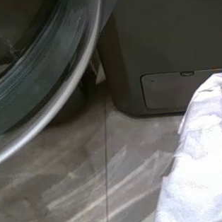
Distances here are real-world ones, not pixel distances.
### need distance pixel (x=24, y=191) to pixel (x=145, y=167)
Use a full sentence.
Taking depth into account, pixel (x=24, y=191) and pixel (x=145, y=167) are 22.8 centimetres apart.

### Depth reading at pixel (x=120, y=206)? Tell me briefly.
The camera is separated from pixel (x=120, y=206) by 83.6 centimetres.

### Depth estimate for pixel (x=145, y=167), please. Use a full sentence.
From where the picture was taken, pixel (x=145, y=167) is about 86.8 centimetres away.

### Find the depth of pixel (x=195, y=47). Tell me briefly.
Pixel (x=195, y=47) sits 73.2 centimetres from the camera.

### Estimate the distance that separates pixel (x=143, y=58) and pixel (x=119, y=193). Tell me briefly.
The distance separating pixel (x=143, y=58) and pixel (x=119, y=193) is roughly 25.6 centimetres.

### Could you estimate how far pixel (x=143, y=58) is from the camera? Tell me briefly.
Pixel (x=143, y=58) is at a depth of 75.3 centimetres.

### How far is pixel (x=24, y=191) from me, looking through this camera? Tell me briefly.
Measured from the camera, pixel (x=24, y=191) is 88.5 centimetres away.

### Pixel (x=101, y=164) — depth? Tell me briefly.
The depth of pixel (x=101, y=164) is 88.7 centimetres.

